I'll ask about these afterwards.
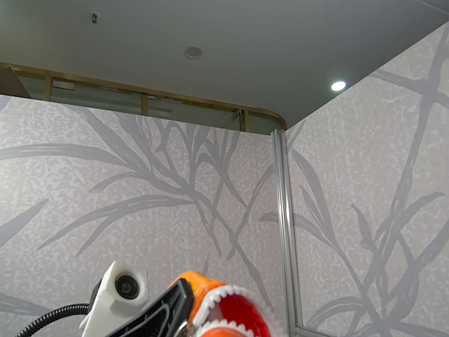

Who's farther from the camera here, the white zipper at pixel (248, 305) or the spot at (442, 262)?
spot at (442, 262)
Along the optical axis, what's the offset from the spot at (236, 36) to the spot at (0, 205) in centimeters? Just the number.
-158.4
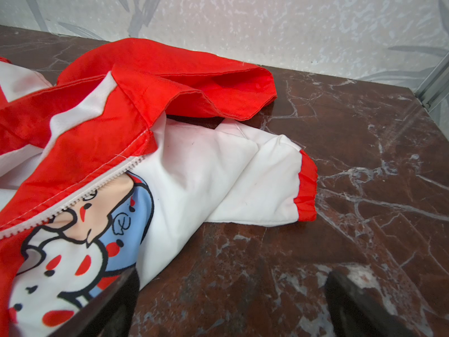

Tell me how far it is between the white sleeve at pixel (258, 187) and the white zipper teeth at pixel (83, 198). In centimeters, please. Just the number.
14.0
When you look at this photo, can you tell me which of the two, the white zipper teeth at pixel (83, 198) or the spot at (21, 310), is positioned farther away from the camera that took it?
white zipper teeth at pixel (83, 198)
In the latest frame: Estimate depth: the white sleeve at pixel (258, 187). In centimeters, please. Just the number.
16.3
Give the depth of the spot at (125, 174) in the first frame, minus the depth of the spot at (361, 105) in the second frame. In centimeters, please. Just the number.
41.5
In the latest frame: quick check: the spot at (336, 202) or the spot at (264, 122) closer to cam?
spot at (336, 202)
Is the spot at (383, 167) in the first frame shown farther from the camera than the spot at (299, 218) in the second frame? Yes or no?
Yes
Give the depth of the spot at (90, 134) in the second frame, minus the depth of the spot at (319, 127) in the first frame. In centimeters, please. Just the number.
-65.8
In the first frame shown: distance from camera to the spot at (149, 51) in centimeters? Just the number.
221.0
